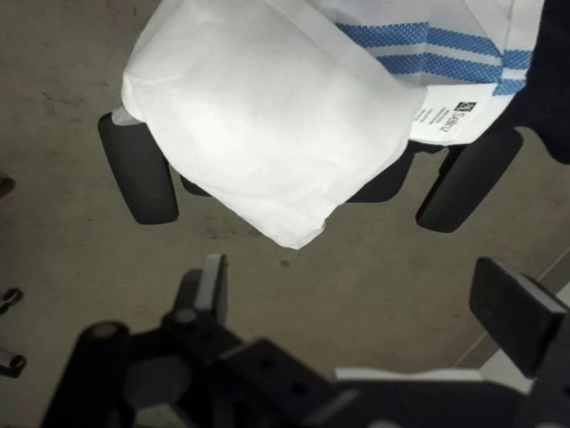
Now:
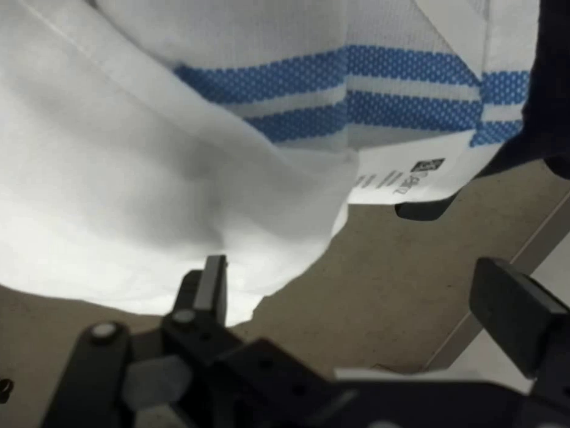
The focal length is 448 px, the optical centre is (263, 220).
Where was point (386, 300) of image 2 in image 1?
[393, 322]
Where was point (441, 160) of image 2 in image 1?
[474, 103]
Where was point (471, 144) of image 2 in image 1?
[494, 94]
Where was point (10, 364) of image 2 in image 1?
[26, 341]
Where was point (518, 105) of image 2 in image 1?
[523, 70]
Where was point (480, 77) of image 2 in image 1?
[502, 52]
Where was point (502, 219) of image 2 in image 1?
[513, 256]
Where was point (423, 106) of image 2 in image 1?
[467, 65]
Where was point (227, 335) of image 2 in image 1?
on the gripper
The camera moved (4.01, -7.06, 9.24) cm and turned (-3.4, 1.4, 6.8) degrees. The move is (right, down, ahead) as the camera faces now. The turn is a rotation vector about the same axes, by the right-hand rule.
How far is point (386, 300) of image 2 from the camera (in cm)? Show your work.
In image 1: (393, 322)
Lens distortion: small
Corrected for the turn = (393, 322) rotated by (3.4, -1.4, -6.8) degrees = (389, 279)
Shift in y = 279 - 300 = -21 px
Pixels from centre = 279 - 220 = 59 px
Depth = (focal length * move down - pixels from centre * move ahead) / shift = (448 * (-7.06) - 59 * 9.24) / (-21) = (-3162.88 - 545.16) / (-21) = -3708.04 / (-21) = 176.6 cm
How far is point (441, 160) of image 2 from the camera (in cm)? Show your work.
In image 1: (474, 103)
Lens distortion: small
Corrected for the turn = (474, 103) rotated by (3.4, -1.4, -6.8) degrees = (448, 52)
Shift in y = 52 - 160 = -108 px
Pixels from centre = 52 - 220 = -168 px
Depth = (focal length * move down - pixels from centre * move ahead) / shift = (448 * (-7.06) - (-168) * 9.24) / (-108) = (-3162.88 - (-1552.32)) / (-108) = -1610.56 / (-108) = 14.9 cm
